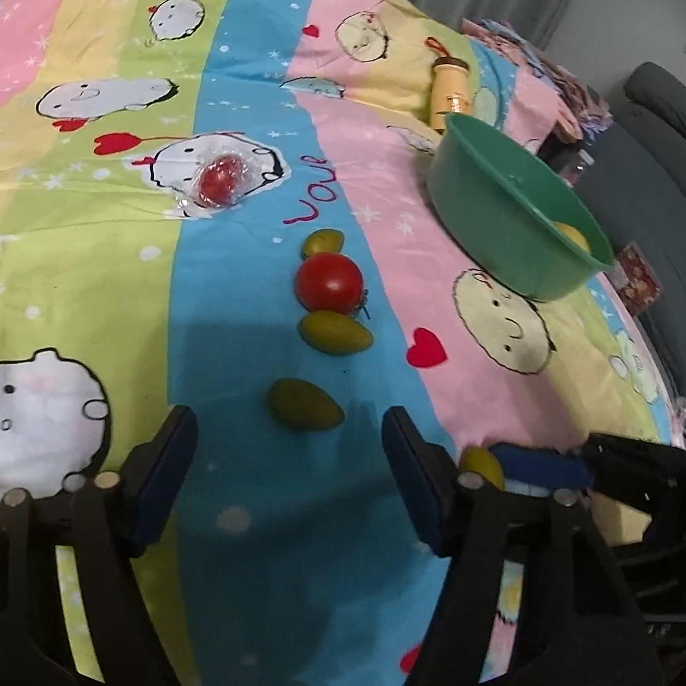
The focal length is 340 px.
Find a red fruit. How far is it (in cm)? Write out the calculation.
Position in the image: (329, 278)
Edge pixels: (295, 279), (363, 285)
Apparent size = sqrt((363 - 295)^2 + (285 - 279)^2) = 68 px
Actual size ≈ 3.3 cm
Depth = focal length * actual size / apparent size = 340 * 3.3 / 68 = 16.5 cm
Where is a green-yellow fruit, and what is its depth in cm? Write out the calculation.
Position in the image: (298, 404)
Edge pixels: (268, 404), (337, 404)
Apparent size = 337 - 268 = 69 px
Actual size ≈ 2.7 cm
Depth = focal length * actual size / apparent size = 340 * 2.7 / 69 = 13.3 cm
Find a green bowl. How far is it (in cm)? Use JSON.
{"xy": [497, 197], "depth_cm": 19.6}
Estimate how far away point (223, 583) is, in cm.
8.9
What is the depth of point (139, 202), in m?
0.184
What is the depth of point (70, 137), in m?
0.211
